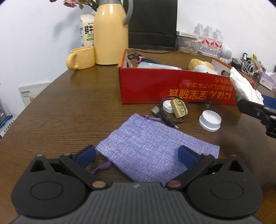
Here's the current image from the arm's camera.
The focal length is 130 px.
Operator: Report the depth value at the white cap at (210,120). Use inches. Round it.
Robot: 7
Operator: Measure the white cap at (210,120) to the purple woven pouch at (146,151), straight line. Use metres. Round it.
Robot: 0.11
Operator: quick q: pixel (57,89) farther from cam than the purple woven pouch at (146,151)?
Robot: Yep
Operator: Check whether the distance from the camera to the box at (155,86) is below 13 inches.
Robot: Yep
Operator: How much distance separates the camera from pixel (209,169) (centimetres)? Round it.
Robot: 8
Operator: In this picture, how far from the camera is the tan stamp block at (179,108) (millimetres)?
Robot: 203
